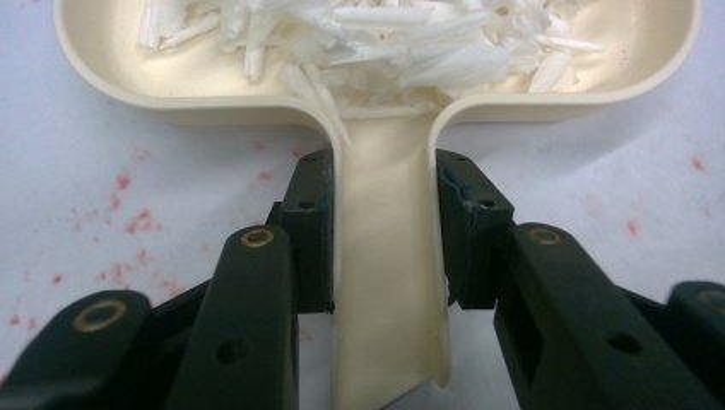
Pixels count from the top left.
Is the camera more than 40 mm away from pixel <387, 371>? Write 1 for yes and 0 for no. 1
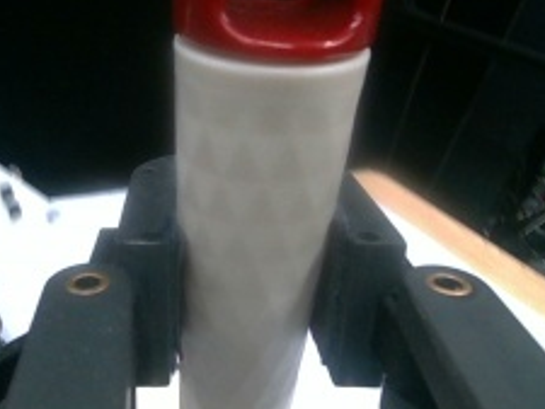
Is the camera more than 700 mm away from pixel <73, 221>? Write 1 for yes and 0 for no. 0
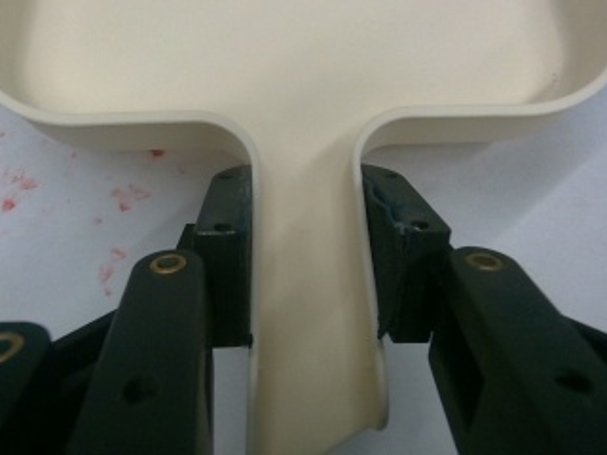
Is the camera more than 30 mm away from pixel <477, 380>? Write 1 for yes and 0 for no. 1
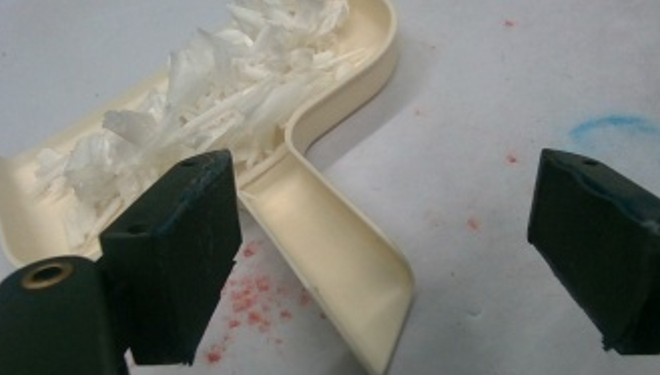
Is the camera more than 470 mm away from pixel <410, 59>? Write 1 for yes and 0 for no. 0
